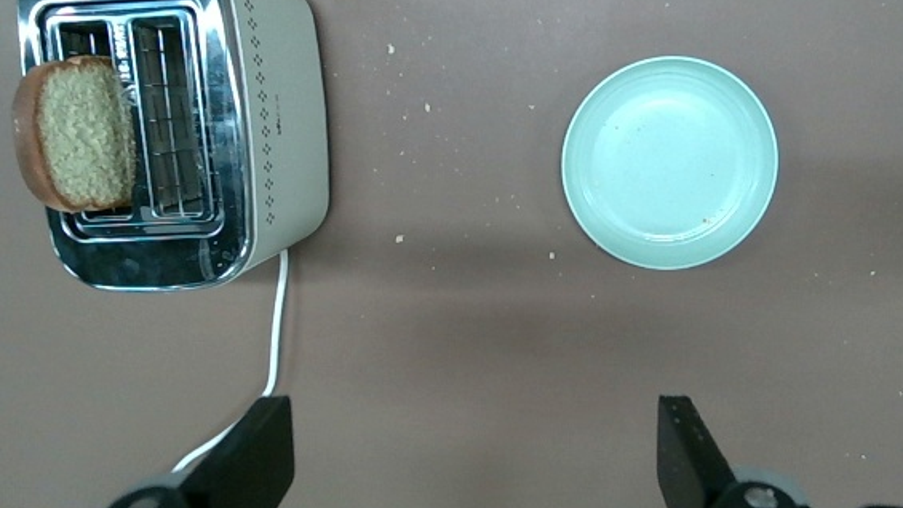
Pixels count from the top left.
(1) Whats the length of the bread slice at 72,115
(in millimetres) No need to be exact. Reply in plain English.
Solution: The estimate for the length of the bread slice at 72,115 is 100 millimetres.
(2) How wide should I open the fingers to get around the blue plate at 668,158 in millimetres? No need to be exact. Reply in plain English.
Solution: For the blue plate at 668,158, the width is 197 millimetres.
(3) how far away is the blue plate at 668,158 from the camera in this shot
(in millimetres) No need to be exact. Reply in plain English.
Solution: Looking through the camera, the blue plate at 668,158 is about 586 millimetres away.
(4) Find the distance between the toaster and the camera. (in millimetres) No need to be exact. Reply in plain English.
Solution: Looking through the camera, the toaster is about 416 millimetres away.
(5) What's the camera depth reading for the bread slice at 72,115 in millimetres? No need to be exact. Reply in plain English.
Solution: By my estimate, the bread slice at 72,115 is 408 millimetres from the camera.
